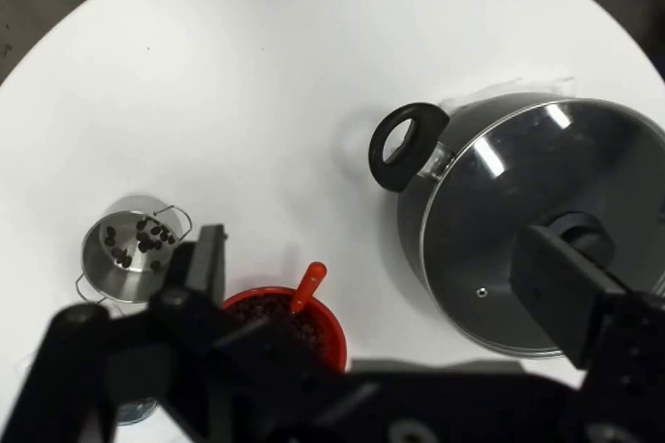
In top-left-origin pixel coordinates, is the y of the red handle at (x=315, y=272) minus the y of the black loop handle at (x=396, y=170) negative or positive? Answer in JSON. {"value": "positive"}
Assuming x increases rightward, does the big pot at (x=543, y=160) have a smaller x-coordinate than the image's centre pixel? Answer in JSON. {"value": "no"}
